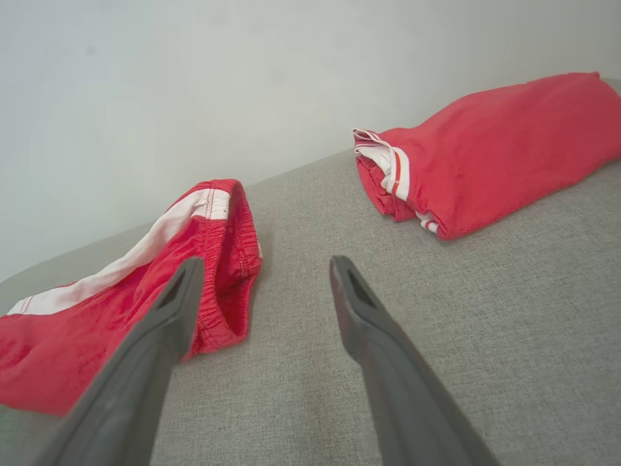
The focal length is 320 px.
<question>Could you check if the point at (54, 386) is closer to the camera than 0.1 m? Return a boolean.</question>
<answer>false</answer>
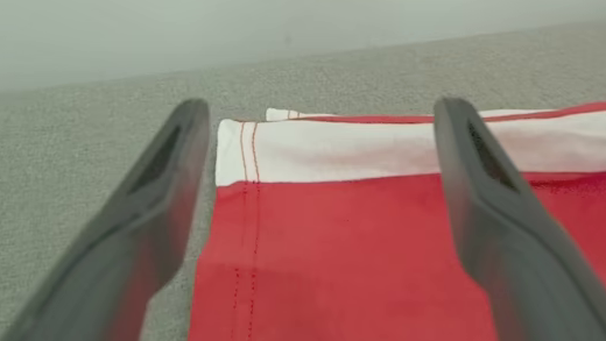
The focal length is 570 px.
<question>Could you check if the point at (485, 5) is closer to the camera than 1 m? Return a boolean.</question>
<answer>true</answer>
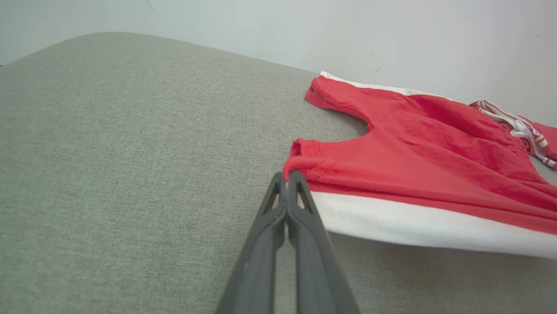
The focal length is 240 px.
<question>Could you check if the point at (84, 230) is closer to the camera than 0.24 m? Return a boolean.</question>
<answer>true</answer>
